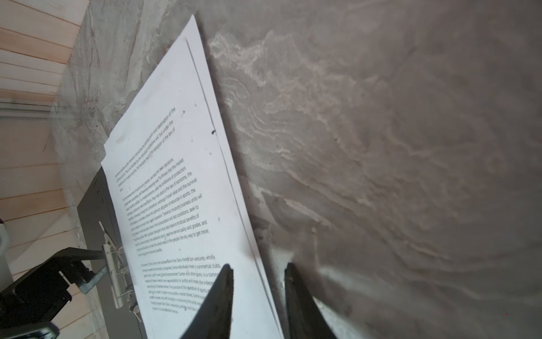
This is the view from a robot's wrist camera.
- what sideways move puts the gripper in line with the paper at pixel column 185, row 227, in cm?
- 5.6 cm to the left
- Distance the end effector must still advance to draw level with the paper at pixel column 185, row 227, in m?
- 0.051 m
